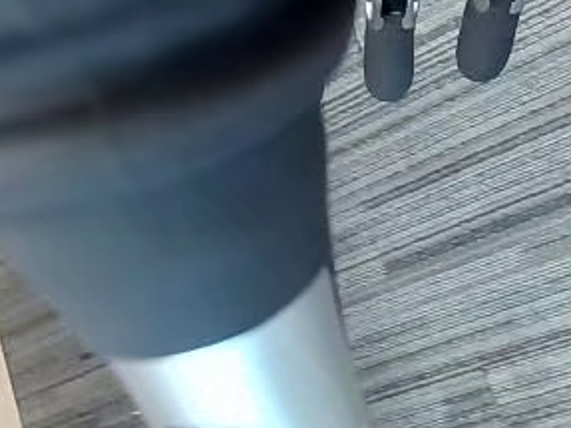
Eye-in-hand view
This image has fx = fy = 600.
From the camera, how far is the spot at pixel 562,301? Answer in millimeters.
The depth is 562 millimetres.
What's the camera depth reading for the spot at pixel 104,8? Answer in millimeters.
About 40 millimetres from the camera.
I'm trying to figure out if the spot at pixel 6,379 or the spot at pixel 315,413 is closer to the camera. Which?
Looks like the spot at pixel 315,413.
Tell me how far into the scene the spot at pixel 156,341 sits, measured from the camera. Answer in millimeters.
55 millimetres.
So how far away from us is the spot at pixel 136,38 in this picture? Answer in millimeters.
About 42 millimetres from the camera.
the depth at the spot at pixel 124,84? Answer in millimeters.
Estimated at 43 millimetres.
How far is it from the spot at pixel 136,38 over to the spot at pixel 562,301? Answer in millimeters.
It's about 596 millimetres.
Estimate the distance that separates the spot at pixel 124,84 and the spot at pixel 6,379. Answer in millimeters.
The distance is about 901 millimetres.
